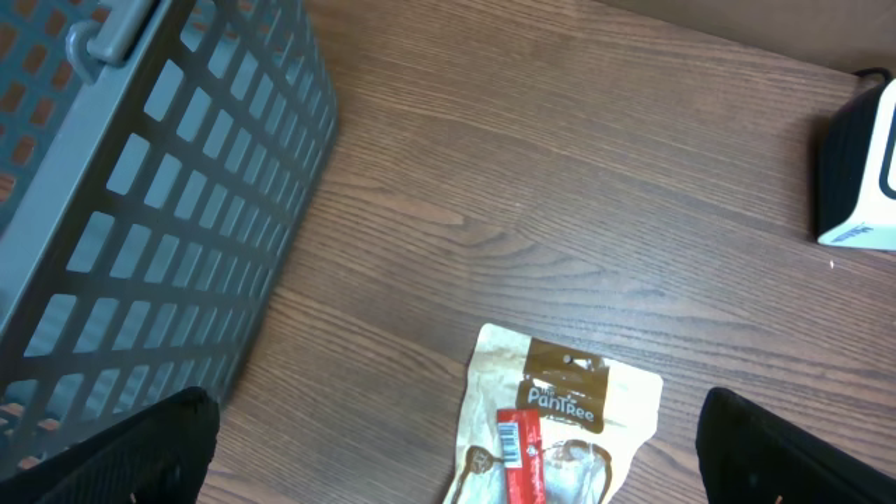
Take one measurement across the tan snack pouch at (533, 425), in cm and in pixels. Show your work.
Physical size ≈ 14.5 cm
Endpoints: (460, 412), (639, 445)
Size in the image = √((639 − 460)² + (445 − 412)²) = 182 px
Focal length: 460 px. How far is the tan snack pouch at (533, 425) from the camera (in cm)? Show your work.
Depth = focal length × physical size ÷ size in the image = 460 × 14.5 ÷ 182 = 36.6 cm
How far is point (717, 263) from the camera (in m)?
0.395
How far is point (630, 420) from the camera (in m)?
0.363
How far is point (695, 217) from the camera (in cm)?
40.4
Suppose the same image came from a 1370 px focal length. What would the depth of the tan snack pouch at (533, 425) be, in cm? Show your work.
Depth = focal length × physical size ÷ size in the image = 1370 × 14.5 ÷ 182 = 109.1 cm
